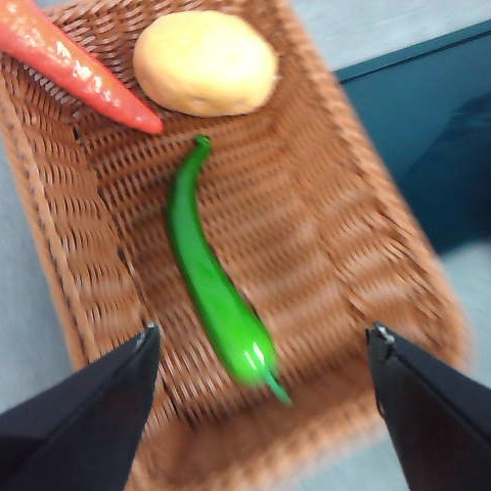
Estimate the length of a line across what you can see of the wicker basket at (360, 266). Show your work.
Physical size: about 19.9 cm
Opposite edges: (51, 293), (377, 154)
Size in the image = sqrt((377 - 51)^2 + (293 - 154)^2) = 354 px
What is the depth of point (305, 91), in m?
0.30
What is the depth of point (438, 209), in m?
0.34
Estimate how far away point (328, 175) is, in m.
0.30
